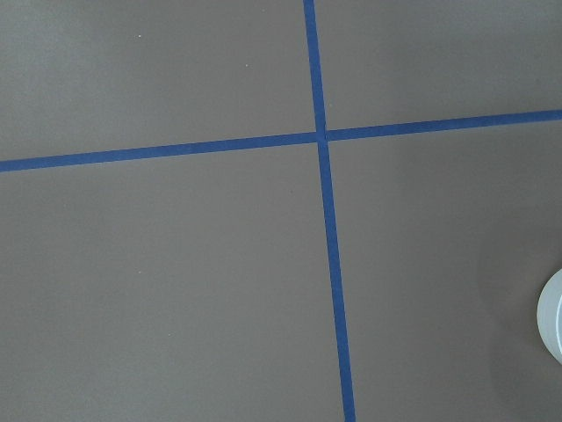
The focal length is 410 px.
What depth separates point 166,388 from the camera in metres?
0.368

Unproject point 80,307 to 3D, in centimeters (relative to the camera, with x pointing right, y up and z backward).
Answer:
(-18.3, -8.6, -37.2)

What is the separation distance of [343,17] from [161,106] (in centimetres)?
19.1

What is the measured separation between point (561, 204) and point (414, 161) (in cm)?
14.0

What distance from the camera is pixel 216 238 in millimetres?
374

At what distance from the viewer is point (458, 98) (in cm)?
37.8

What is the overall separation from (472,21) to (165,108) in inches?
11.77

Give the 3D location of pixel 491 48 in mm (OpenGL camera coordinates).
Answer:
(196, 153, -380)

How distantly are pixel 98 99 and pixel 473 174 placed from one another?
35.5 cm

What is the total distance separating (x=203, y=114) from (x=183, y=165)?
5.1 centimetres

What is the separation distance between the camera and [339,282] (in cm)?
37.1

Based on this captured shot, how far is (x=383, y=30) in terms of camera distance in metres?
0.382

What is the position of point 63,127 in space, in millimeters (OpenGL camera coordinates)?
(-203, 80, -380)

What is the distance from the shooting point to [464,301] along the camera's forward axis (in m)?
0.369

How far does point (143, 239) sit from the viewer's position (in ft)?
1.229

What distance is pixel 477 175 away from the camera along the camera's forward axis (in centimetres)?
37.4

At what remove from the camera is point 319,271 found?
0.372m

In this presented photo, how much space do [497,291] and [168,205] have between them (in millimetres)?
310
